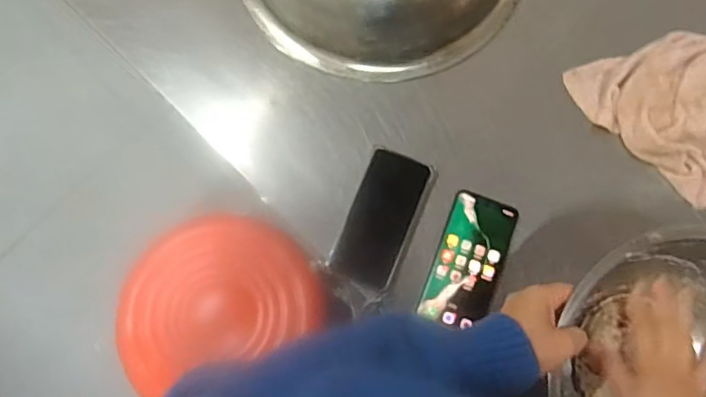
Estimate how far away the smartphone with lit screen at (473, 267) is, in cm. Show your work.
Edge pixels: (489, 197), (446, 325)
Actual size across the view ≈ 15.4 cm
Size in pixels = √((489 − 446)² + (325 − 197)²) = 135 px
Focal length ≈ 550 px
Distance from the camera = focal length × actual size / size in pixels = 550 × 15.4 / 135 = 62.7 cm
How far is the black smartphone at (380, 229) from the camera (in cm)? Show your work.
Edge pixels: (408, 156), (354, 283)
Actual size across the view ≈ 16.0 cm
Size in pixels = √((408 − 354)² + (283 − 156)²) = 138 px
Distance from the camera = focal length × actual size / size in pixels = 550 × 16.0 / 138 = 63.8 cm
